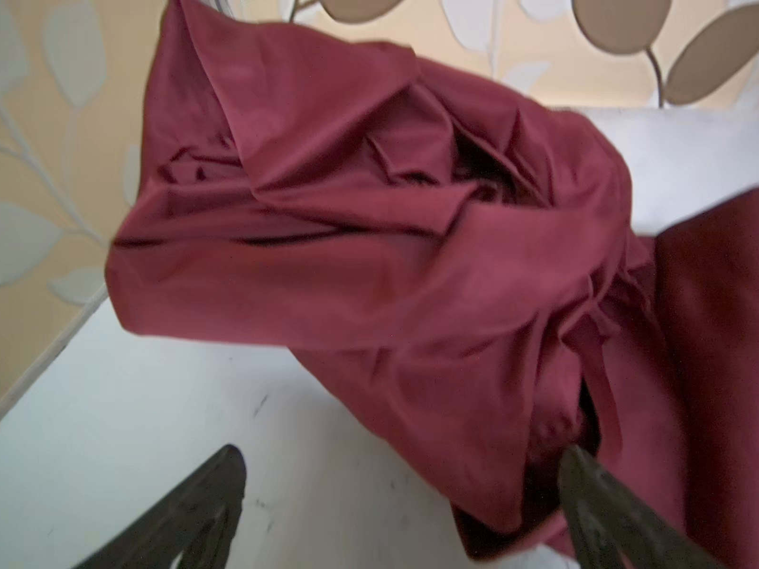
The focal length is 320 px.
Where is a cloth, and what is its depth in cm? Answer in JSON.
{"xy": [373, 216], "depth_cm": 11.4}
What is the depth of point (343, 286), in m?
0.103
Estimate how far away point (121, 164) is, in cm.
28.6
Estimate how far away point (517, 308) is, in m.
0.106
